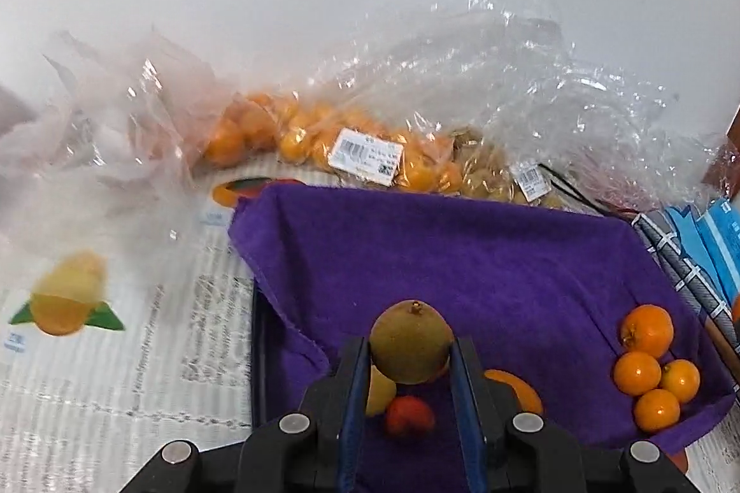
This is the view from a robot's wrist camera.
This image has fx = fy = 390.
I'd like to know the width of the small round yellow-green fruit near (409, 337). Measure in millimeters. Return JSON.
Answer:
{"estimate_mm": 26}
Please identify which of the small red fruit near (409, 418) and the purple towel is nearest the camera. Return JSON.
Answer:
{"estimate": "small red fruit"}
